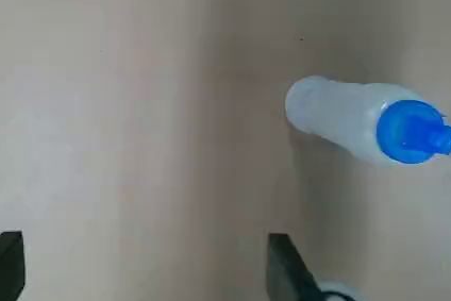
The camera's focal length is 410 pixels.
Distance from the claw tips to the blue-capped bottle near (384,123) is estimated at 33.0 centimetres.
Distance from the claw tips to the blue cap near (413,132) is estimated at 33.0 centimetres.
